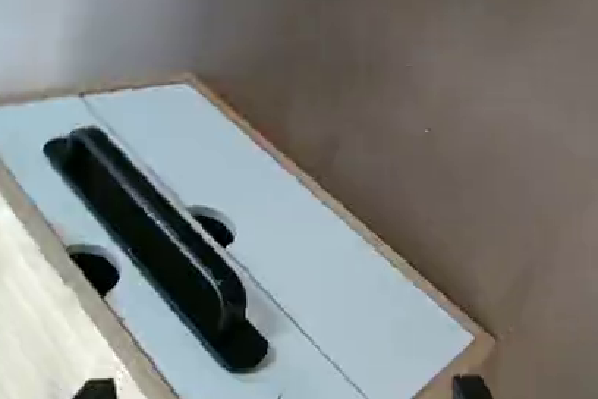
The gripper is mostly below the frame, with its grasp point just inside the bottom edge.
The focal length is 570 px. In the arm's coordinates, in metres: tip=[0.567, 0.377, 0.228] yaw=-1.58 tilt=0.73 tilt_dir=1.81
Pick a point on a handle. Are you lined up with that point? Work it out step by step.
Handle: pixel (154, 247)
Where the gripper would land, going straight down: (568, 193)
Gap right in the image ≈ -0.168 m
Gap up in the image ≈ -0.026 m
Image right, in the arm's axes = (cos(yaw), sin(yaw)) = (cos(-1.58), sin(-1.58)) = (-0.009, -1.000)
Image up, in the arm's axes = (-sin(yaw), cos(yaw)) = (1.000, -0.009)
Move = gap right · image right + gap up · image up = -0.168 · (-0.009, -1.000) + (-0.026) · (1.000, -0.009) = (-0.024, 0.168) m
Target = tip + move = (0.567, 0.377) + (-0.024, 0.168) = (0.543, 0.545) m
Distance to move = √((-0.024)² + 0.168²) = 0.170 m
Lined up (within 0.02 m)? 0.170 ≥ 0.02, so no
